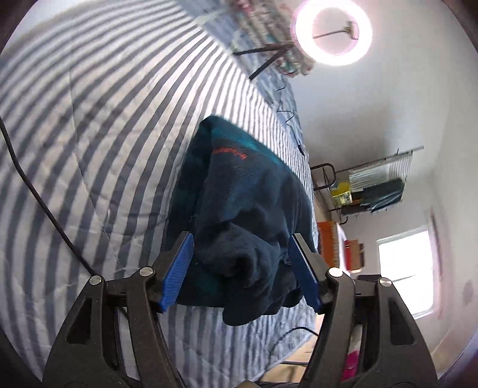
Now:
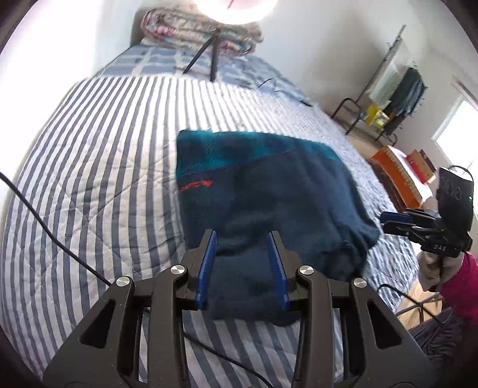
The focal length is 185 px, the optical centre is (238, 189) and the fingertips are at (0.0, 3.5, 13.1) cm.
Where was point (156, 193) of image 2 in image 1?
[161, 157]
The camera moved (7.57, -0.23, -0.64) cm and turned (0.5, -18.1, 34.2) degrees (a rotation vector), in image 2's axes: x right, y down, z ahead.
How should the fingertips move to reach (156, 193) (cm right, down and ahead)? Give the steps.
In image 1: (161, 157)
Lens distortion: small
Corrected for the turn = (161, 157) rotated by (-0.5, 18.1, -34.2) degrees = (217, 190)
Disparity in x = 217 - 156 = 61 px
Pixels from centre = 217 - 238 = -21 px
Depth = (focal length × move right - pixels from centre × move ahead) / disparity = (185 × 7.57 - (-21) × (-0.64)) / 61 = (1400.45 - 13.44) / 61 = 1387.01 / 61 = 22.7 cm
Right of the camera ≈ -10.8 cm
Down from the camera ≈ 0.5 cm
From the fingertips = (right, down, depth) - fingertips = (-10.8, 0.5, 22.7) - (0.0, 3.5, 13.1) = (-10.8, -3.0, 9.6) cm
Between the fingers? no
